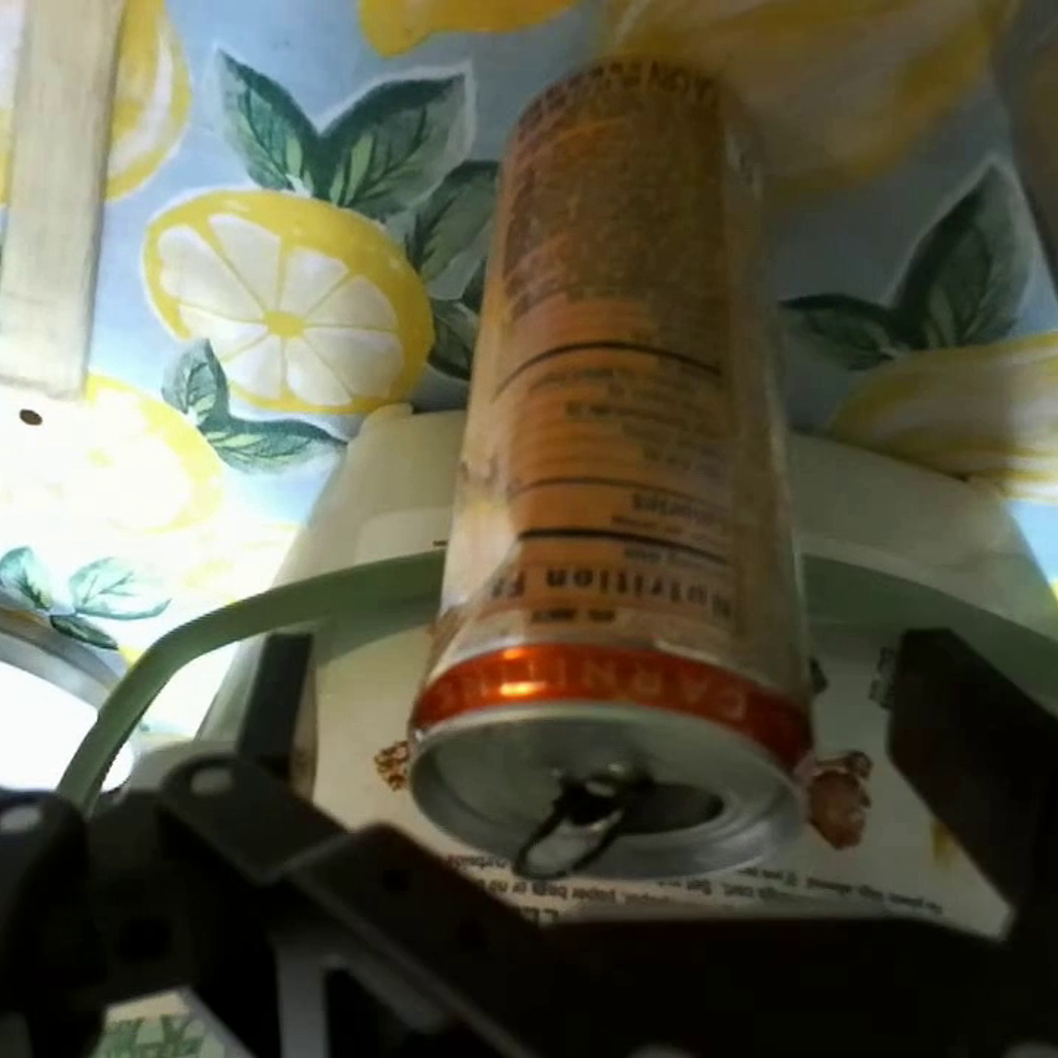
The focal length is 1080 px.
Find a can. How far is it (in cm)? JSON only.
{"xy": [613, 729], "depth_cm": 13.5}
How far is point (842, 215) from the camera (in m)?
0.23
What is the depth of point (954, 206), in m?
0.23
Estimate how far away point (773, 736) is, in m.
0.14
